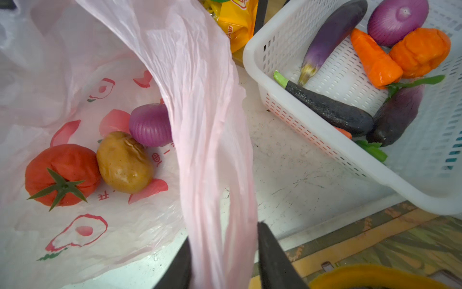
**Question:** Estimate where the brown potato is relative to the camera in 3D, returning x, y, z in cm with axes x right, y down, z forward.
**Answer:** (-14.1, 3.0, 21.8)

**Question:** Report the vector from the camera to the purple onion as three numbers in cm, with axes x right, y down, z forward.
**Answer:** (-10.8, -1.4, 22.4)

